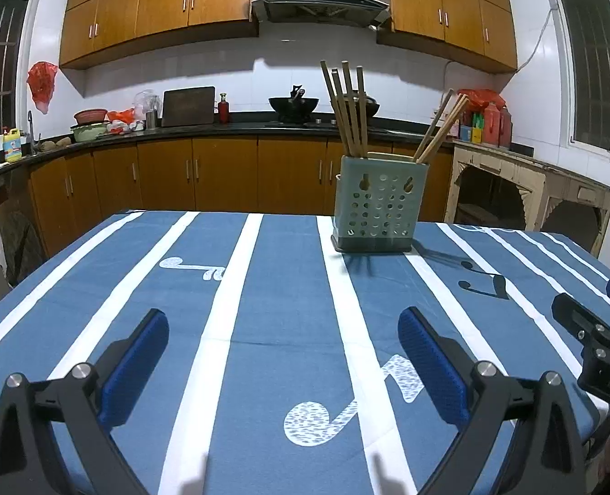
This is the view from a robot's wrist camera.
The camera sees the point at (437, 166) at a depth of one hundred fifty-one centimetres.
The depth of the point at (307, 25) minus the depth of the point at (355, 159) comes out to one hundred twenty-three centimetres.
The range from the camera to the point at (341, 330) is twenty-seven centimetres.
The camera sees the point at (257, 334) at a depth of twenty-five centimetres.
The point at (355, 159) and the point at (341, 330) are twenty-two centimetres apart.
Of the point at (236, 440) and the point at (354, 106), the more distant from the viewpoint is the point at (354, 106).
